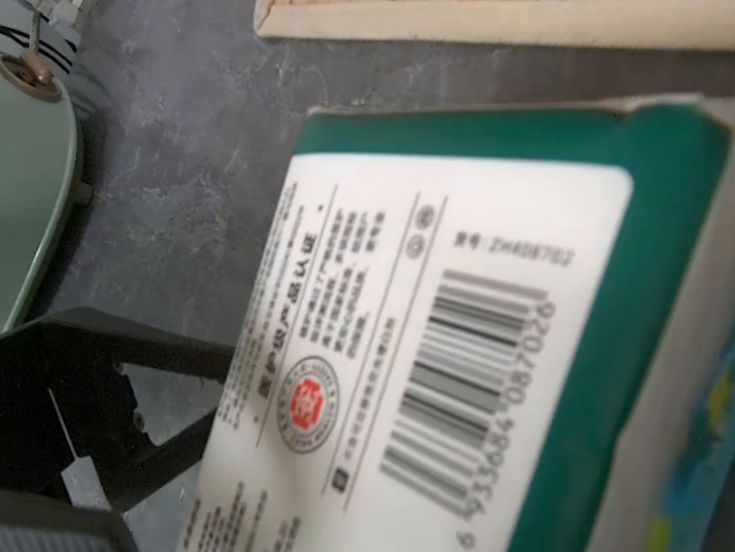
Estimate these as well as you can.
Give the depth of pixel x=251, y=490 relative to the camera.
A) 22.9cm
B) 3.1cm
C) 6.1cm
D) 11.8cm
D

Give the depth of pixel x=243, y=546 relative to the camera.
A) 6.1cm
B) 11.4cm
B

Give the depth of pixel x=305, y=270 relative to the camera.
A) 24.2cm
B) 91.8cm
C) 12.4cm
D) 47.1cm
C

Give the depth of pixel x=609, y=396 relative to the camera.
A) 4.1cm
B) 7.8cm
B

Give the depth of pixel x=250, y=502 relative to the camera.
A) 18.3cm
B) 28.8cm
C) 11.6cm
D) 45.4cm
C

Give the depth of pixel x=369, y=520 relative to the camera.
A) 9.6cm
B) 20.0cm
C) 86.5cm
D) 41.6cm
A

